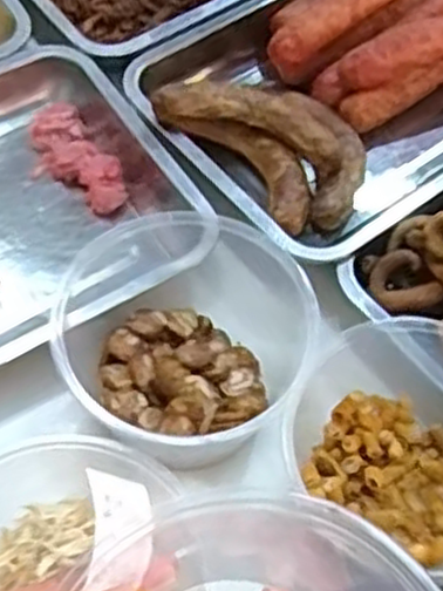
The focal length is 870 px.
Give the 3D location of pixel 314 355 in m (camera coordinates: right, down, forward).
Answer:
(0.059, 0.039, 0.555)

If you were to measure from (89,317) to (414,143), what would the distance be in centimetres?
34.2

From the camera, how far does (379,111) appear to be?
76.9 cm

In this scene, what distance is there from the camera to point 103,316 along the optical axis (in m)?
0.63

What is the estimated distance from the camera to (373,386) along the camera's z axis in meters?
0.61

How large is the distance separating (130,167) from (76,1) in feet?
0.61

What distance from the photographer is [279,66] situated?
769mm

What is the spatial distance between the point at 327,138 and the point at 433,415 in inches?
9.73

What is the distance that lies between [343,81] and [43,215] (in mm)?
283

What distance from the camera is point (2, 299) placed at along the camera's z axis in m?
0.68

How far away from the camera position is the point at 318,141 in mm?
713

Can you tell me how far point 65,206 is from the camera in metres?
0.73

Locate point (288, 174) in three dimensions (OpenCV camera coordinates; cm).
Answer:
(5.5, -9.8, 71.6)

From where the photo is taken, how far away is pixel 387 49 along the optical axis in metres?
0.75

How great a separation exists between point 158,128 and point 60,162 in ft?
0.29

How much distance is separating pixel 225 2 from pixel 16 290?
1.091 ft

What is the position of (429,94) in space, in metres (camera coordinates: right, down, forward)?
(0.190, -0.183, 0.811)

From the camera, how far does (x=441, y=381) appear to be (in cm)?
60.7
